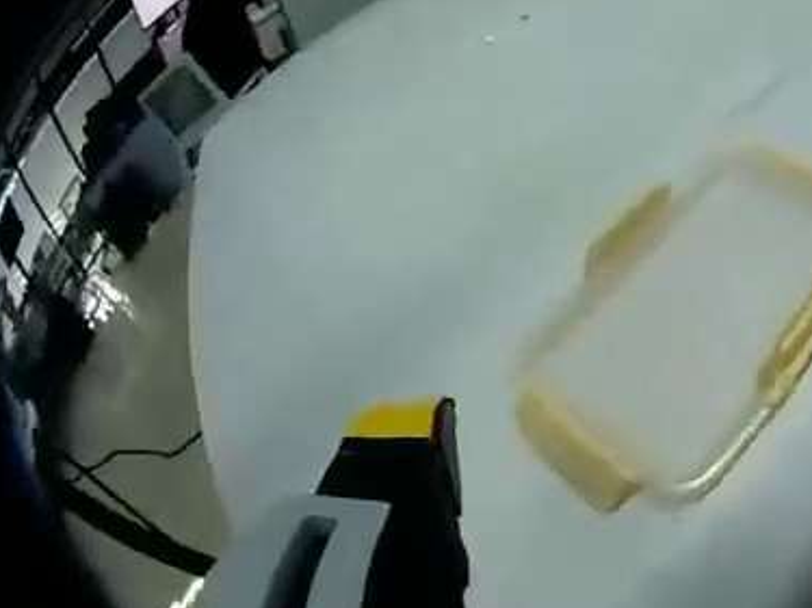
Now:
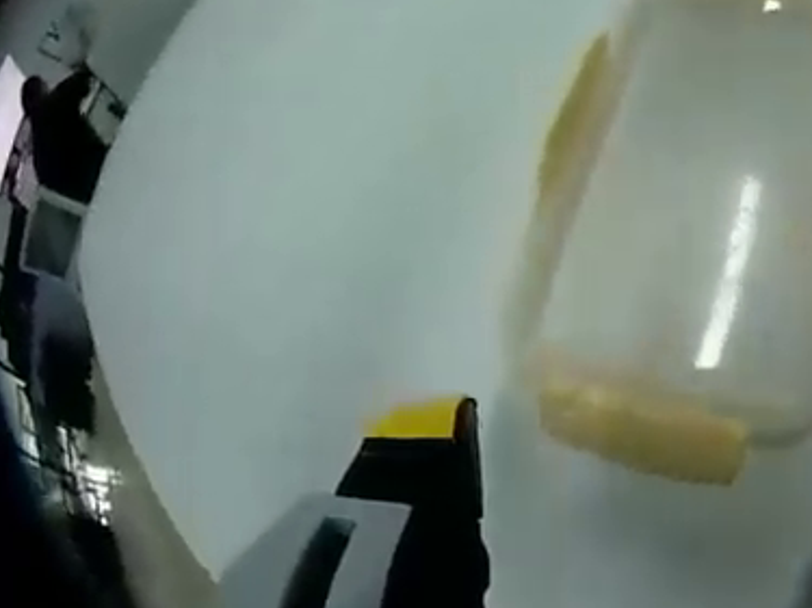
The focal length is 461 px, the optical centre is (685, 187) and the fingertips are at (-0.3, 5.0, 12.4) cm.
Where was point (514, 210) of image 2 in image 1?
[558, 281]
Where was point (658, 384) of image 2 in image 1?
[597, 422]
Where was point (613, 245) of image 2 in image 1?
[614, 330]
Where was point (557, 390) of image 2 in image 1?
[530, 397]
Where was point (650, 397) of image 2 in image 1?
[587, 428]
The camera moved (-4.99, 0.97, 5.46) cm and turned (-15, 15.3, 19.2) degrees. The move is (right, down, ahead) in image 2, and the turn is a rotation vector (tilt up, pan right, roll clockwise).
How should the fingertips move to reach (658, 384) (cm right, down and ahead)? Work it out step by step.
Match in image 1: (597, 422)
Lens distortion: large, but it mostly cancels out here
With the camera's turn undone = (597, 422) rotated by (15, -15.3, -19.2) degrees = (540, 331)
Disparity in x = 540 - 658 = -118 px
Pixels from centre = 540 - 685 = -145 px
Depth = (focal length * move right - pixels from centre * move ahead) / disparity = (461 * (-4.99) - (-145) * 5.46) / (-118) = (-2300.39 - (-791.7)) / (-118) = -1508.69 / (-118) = 12.8 cm
Right of the camera ~ -0.8 cm
Down from the camera ~ 5.9 cm
Offset = (right, down, depth) - fingertips = (-0.8, 5.9, 12.8) - (-0.3, 5.0, 12.4) = (-0.5, 0.9, 0.4) cm
Between the fingers? yes
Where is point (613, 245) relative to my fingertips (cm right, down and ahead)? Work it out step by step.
Match in image 1: (614, 330)
Lens distortion: small
With the camera's turn undone = (614, 330) rotated by (15, -15.3, -19.2) degrees = (522, 248)
Disparity in x = 522 - 613 = -91 px
Pixels from centre = 522 - 685 = -163 px
Depth = (focal length * move right - pixels from centre * move ahead) / disparity = (461 * (-4.99) - (-163) * 5.46) / (-91) = (-2300.39 - (-889.98)) / (-91) = -1410.41 / (-91) = 15.5 cm
Right of the camera = (x - centre x) * depth / focal length = (613 - 685) * 15.5 / 461 = -2.4 cm
Down from the camera = (y - centre y) * depth / focal length = (245 - 187) * 15.5 / 461 = 2.0 cm
Offset = (right, down, depth) - fingertips = (-2.4, 2.0, 15.5) - (-0.3, 5.0, 12.4) = (-2.1, -3.0, 3.1) cm
Between the fingers? no
